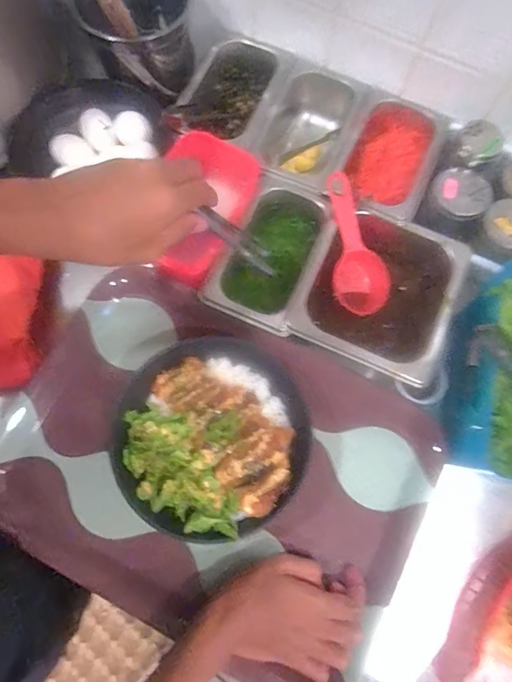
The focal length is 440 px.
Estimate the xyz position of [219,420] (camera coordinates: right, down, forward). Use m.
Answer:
(-0.034, 0.076, 0.419)

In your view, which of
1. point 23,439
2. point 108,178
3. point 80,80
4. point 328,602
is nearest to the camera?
point 108,178

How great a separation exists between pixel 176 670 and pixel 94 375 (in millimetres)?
293

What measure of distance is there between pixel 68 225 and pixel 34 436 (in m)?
0.277

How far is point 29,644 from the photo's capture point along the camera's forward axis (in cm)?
41.8

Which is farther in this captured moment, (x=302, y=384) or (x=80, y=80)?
(x=80, y=80)

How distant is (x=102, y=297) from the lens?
20.25 inches

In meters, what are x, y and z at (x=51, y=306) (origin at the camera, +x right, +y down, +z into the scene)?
(-0.226, -0.039, 0.488)

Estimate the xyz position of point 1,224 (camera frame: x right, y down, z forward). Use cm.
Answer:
(-16.3, -7.4, 28.2)

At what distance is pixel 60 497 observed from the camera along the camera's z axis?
0.462 metres

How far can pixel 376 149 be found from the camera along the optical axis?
55.0 cm

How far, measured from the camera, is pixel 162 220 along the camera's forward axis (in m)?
0.322

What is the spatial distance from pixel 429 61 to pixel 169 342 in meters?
0.428

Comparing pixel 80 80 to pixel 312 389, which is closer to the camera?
pixel 312 389

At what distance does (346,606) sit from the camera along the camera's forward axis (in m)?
0.402

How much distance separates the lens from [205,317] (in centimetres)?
49.6

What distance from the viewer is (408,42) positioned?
0.481 metres

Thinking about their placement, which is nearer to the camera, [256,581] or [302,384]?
[256,581]

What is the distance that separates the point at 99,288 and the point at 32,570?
0.991 feet

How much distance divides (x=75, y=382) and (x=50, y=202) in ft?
0.833

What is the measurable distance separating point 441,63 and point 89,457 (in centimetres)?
57.9

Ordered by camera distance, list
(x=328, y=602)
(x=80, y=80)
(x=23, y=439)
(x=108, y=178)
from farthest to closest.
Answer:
(x=80, y=80) → (x=23, y=439) → (x=328, y=602) → (x=108, y=178)

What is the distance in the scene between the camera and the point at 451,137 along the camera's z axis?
52.0cm
